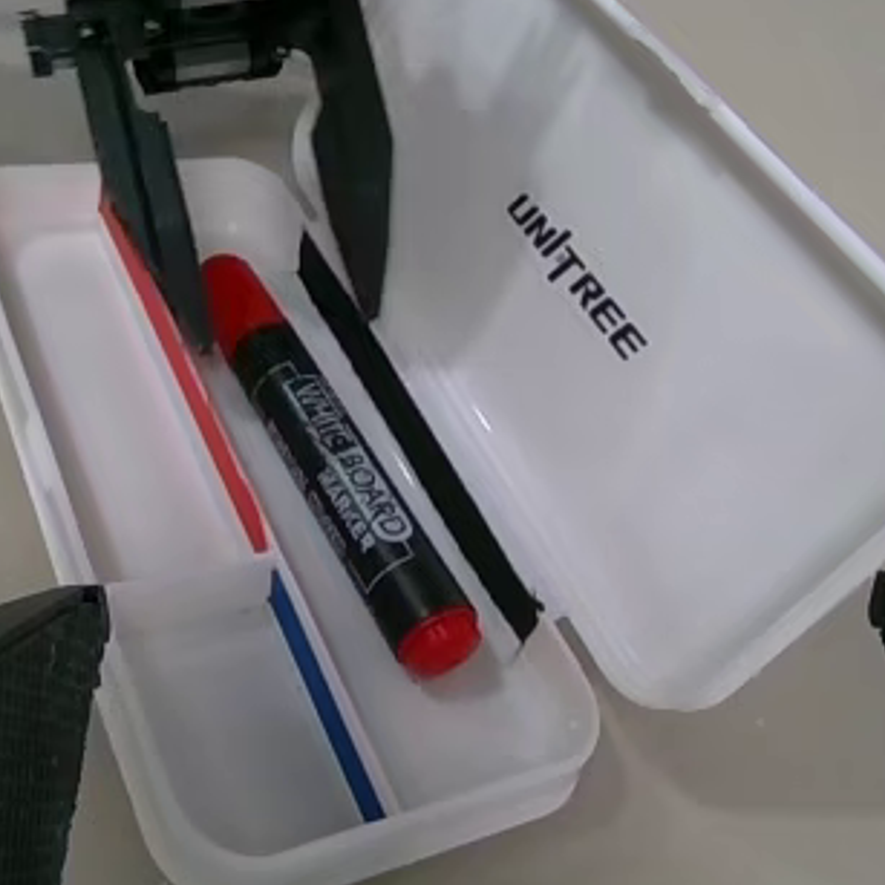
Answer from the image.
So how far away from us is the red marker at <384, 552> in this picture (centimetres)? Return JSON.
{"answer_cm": 23.9}
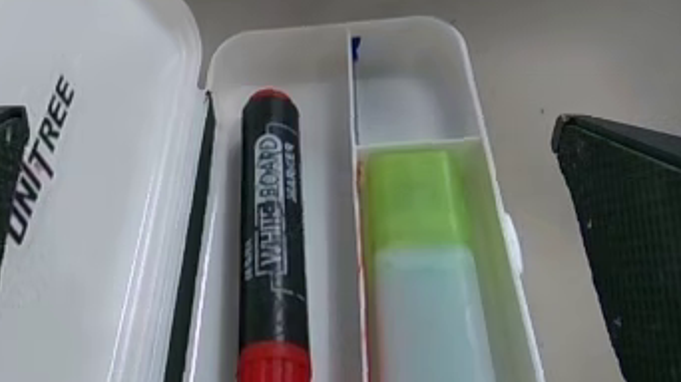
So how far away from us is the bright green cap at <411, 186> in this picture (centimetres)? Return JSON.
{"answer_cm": 22.0}
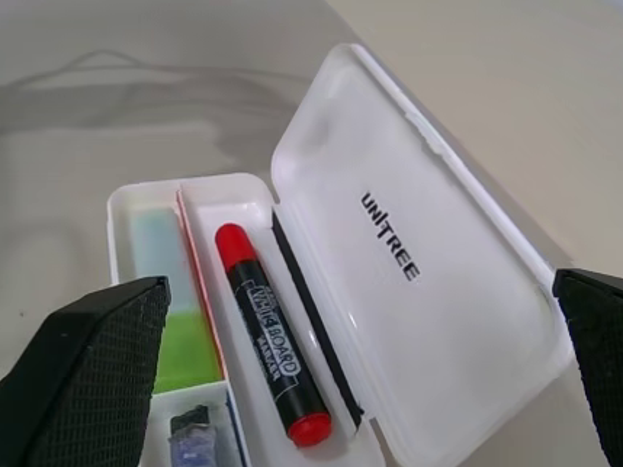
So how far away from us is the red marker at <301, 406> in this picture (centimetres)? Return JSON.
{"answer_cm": 21.7}
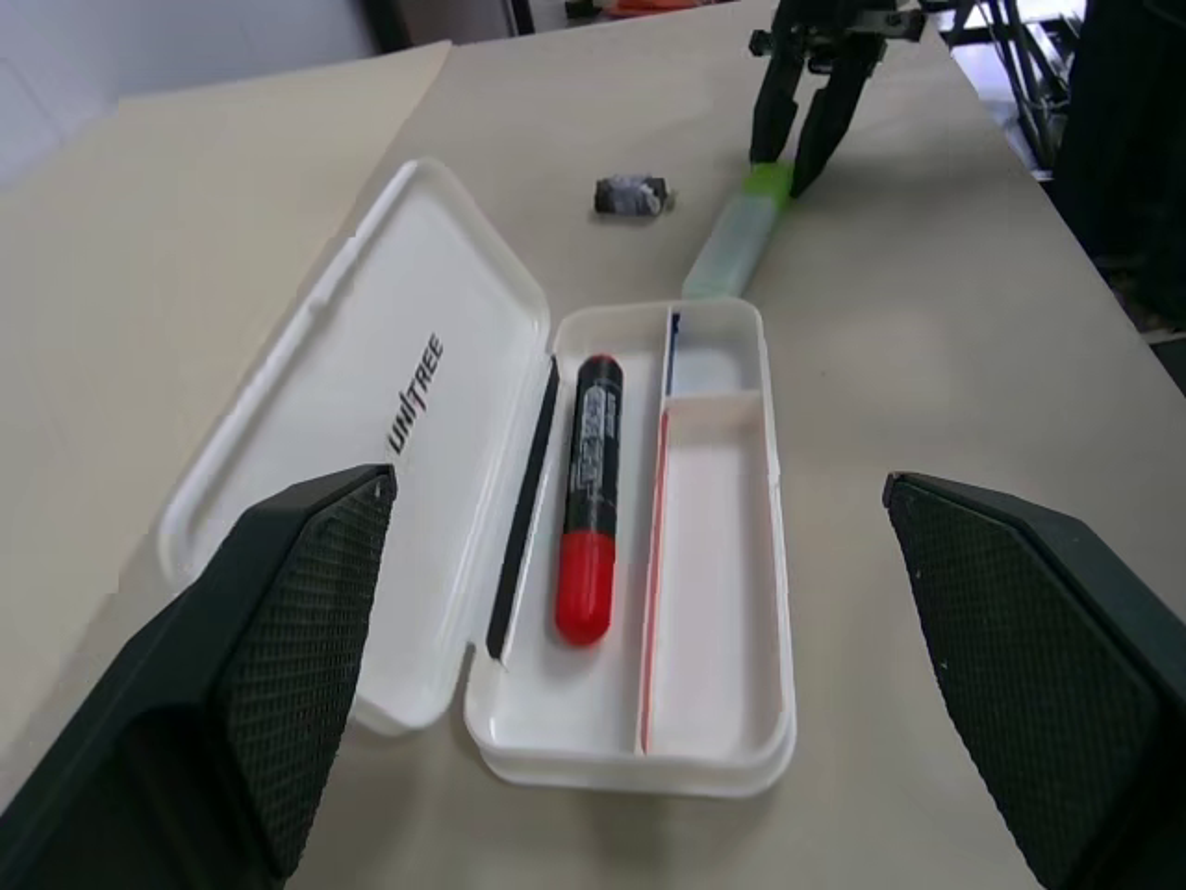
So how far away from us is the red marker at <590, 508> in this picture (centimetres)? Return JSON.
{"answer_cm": 23.4}
